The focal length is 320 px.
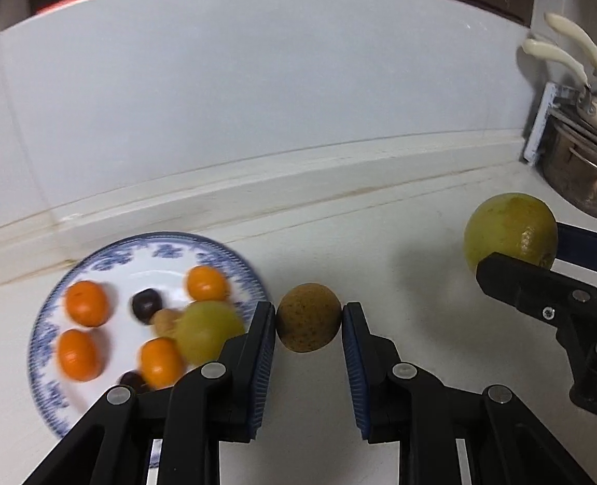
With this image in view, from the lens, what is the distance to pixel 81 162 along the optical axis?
0.769 ft

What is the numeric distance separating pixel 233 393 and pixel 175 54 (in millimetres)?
250

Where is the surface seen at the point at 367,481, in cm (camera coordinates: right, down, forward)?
(4.1, 14.7, 15.2)

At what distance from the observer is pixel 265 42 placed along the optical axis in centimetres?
23.4

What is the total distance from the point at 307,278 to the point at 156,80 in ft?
0.704

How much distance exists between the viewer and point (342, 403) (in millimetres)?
193

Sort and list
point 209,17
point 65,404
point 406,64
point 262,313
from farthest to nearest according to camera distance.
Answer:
point 406,64 > point 209,17 > point 65,404 > point 262,313

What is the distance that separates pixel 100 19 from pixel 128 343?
0.841 ft

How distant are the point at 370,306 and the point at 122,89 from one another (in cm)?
27.5

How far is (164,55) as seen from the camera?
0.209m

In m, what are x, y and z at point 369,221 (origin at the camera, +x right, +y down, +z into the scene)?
(0.076, -0.023, 0.335)

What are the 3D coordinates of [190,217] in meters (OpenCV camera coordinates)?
(-0.109, -0.025, 0.307)

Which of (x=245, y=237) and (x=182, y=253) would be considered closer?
(x=182, y=253)

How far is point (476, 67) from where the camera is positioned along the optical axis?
1.067 feet

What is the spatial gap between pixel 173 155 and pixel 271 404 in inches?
8.93

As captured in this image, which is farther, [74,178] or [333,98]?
[333,98]

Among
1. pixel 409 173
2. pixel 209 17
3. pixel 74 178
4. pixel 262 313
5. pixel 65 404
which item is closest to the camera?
pixel 262 313

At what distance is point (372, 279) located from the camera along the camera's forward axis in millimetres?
274

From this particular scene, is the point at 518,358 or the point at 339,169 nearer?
the point at 518,358

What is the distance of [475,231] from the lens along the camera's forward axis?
0.129 metres

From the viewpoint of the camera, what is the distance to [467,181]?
40.5 cm

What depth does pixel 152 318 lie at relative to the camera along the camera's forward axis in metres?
0.221

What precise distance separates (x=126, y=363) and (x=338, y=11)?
346 millimetres
